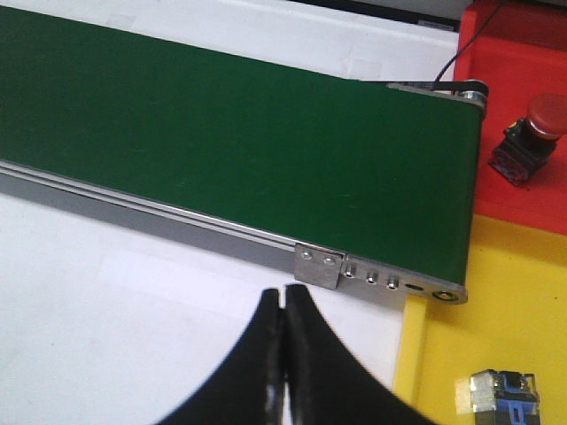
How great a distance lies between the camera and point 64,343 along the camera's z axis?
33.3 centimetres

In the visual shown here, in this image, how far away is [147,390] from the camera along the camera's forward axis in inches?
12.45

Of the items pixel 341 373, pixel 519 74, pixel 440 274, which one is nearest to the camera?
pixel 341 373

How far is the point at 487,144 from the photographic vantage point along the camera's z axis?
0.40 m

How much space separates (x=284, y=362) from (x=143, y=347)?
0.889 feet

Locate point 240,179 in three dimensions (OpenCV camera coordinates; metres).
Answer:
(-0.033, -0.017, 0.312)

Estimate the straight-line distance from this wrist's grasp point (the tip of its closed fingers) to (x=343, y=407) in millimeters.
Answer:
54

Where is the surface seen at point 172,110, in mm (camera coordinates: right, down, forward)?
(-90, -73, 342)

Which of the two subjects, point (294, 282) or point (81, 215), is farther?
point (81, 215)

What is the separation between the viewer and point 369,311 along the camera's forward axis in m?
0.34

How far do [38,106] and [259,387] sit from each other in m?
0.36

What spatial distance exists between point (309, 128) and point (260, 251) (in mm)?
110

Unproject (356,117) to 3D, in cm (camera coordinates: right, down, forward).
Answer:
(5.4, -6.6, 33.4)

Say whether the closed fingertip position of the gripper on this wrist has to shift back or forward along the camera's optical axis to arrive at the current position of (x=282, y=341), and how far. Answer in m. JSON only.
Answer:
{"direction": "back", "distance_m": 0.028}

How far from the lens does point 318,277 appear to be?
0.33m

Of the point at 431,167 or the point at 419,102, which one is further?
the point at 419,102

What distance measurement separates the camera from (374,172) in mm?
312

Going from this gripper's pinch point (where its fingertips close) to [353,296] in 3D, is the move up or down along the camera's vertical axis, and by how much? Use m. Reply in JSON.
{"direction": "down", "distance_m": 0.041}

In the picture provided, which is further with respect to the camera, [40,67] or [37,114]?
[40,67]

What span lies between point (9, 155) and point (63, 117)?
4.8 centimetres

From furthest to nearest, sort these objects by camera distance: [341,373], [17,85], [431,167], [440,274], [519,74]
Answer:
[519,74] → [17,85] → [431,167] → [440,274] → [341,373]

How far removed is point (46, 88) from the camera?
1.174 feet

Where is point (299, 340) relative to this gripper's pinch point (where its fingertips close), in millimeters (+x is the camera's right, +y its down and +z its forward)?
(2, -5, -31)

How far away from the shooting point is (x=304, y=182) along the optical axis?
31.0cm

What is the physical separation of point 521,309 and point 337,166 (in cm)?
17.7

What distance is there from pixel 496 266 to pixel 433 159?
10.6cm

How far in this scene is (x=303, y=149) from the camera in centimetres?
32.3
